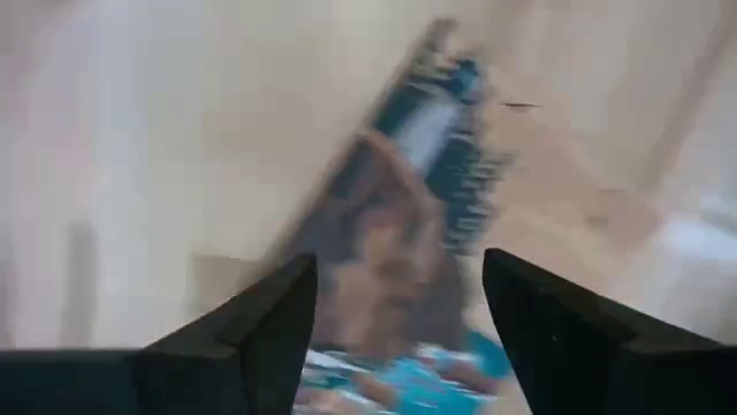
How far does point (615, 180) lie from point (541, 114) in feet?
0.199

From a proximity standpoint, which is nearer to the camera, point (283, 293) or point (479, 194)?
point (283, 293)

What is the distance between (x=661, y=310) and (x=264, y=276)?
0.249 metres

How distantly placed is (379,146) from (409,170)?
1.9cm

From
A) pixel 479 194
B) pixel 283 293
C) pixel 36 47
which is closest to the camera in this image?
pixel 283 293

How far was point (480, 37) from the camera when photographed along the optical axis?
0.161 meters

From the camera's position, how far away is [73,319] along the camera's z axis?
17.6 centimetres

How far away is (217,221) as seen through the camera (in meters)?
0.171

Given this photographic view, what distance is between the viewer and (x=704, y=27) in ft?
0.575

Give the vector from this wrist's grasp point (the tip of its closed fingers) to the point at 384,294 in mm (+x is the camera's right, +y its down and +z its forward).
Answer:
(-2, 27, 90)

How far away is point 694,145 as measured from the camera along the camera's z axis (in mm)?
198

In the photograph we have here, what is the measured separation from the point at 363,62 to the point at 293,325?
117 millimetres

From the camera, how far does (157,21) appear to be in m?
0.140

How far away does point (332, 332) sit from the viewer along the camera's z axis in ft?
0.665

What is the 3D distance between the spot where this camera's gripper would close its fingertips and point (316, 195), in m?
0.077

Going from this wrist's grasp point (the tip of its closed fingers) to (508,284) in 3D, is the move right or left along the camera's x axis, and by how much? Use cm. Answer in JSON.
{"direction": "right", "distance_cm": 2.3}

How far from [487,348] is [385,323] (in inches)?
2.71

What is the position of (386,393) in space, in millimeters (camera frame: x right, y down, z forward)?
(11, 112, 226)

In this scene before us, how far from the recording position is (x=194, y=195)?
16.5cm

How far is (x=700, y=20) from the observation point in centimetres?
17.4

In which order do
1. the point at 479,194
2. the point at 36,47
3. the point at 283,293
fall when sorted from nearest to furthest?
the point at 283,293 < the point at 36,47 < the point at 479,194

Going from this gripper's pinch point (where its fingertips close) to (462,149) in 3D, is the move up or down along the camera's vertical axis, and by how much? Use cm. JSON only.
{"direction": "up", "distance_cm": 4.7}

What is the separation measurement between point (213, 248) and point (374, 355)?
10.8cm

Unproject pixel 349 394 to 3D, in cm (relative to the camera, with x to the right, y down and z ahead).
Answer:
(-1.1, 11.1, 22.1)

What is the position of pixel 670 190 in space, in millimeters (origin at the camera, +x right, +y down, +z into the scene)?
(169, -10, 206)

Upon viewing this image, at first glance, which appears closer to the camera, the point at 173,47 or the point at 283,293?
the point at 283,293
